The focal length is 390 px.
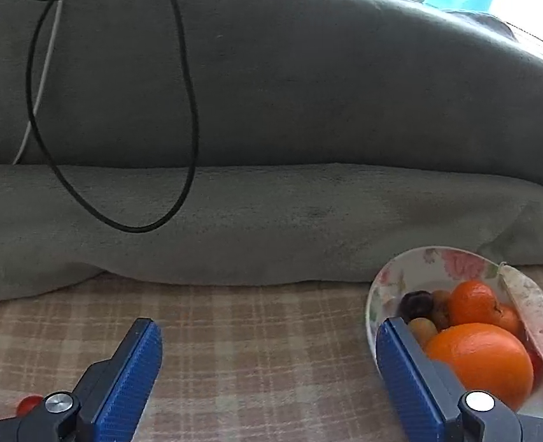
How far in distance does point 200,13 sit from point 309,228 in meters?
0.154

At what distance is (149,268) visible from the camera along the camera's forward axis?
0.802 ft

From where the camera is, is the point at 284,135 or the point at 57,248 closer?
the point at 57,248

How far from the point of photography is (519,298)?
9.82 inches

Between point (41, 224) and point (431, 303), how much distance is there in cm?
26.4

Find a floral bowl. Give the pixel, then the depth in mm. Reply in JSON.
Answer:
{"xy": [382, 293], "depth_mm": 257}

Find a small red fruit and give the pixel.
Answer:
[26,403]

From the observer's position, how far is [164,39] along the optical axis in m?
0.207

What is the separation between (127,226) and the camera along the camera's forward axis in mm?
221

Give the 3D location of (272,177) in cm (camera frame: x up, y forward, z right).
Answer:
(2.9, 26.3, 0.1)

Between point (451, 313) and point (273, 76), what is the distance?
0.195m

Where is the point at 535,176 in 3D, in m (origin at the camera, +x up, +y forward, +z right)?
(0.048, 0.349, 0.282)

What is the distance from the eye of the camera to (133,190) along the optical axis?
0.234m

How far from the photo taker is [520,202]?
32.6 centimetres

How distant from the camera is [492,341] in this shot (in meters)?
0.190

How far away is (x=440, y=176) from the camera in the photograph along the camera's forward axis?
1.014 feet

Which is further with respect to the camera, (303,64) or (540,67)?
(540,67)

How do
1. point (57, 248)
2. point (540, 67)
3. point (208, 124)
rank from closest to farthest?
point (57, 248) < point (208, 124) < point (540, 67)

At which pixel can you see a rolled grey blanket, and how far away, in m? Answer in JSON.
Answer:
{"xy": [212, 205], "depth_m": 0.244}

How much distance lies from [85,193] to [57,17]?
0.362 feet
